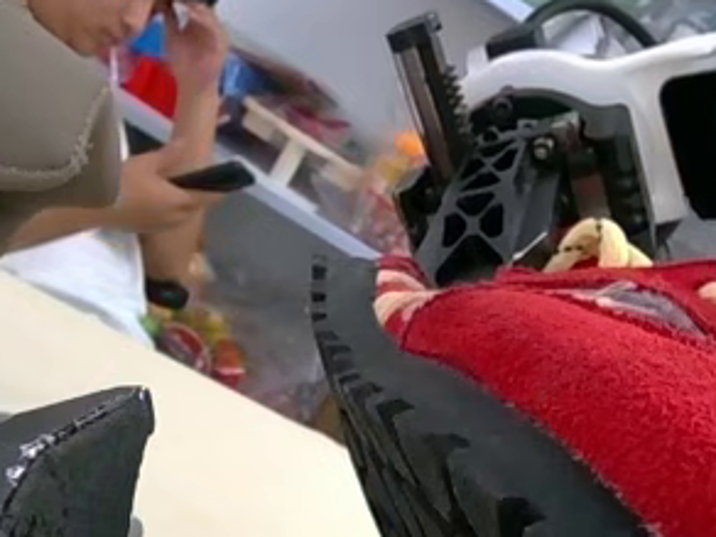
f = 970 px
Query: how far is the surface at (655, 231) from the surface at (646, 123) in real life
(in cm)
Result: 2.7 centimetres
Query: Give the depth of the surface at (77, 253) relative to the camera. (in cm)
Result: 106.0 centimetres
Query: What's the distance from my viewpoint to the surface at (545, 99)? (in cm)
Result: 25.3 centimetres
Query: What is the distance between the camera and the surface at (579, 182)? (in cm)
Result: 23.1 centimetres
Query: Depth comparison between the surface at (646, 123) and the surface at (136, 422): which is farther?
Result: the surface at (646, 123)
Query: How far is the surface at (655, 231) from me, looking through this camera? (in cm)
Result: 24.0 centimetres
Query: Please compute the straight-line distance between the surface at (579, 182) and the surface at (545, 99). (in cm)
Result: 3.3 centimetres
Query: If I'm looking through this camera, how far away is the surface at (476, 153)? (in cm)
Result: 23.7 centimetres
